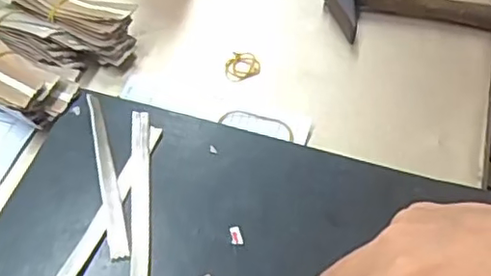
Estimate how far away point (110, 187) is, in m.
0.380
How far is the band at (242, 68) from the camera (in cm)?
48.0
